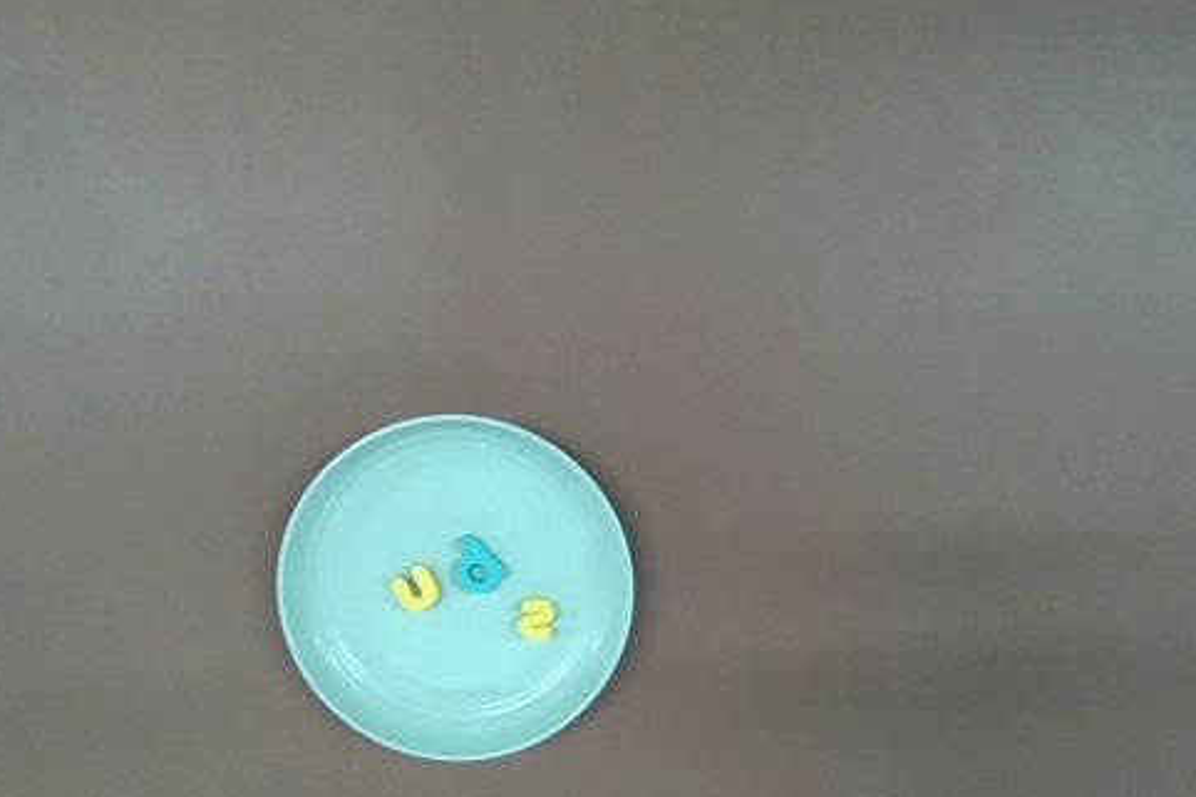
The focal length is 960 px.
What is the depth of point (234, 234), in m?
0.53
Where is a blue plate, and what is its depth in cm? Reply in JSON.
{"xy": [445, 679], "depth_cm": 56.4}
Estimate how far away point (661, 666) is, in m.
0.57
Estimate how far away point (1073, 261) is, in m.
0.53
